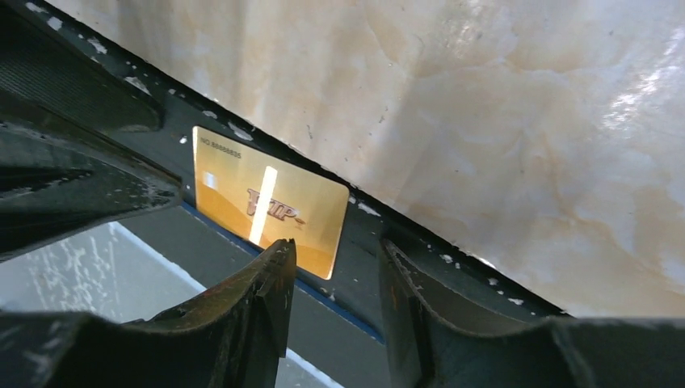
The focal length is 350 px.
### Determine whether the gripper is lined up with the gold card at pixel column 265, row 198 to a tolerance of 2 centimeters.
no

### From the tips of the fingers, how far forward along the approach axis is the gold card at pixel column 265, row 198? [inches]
about 1.1 inches

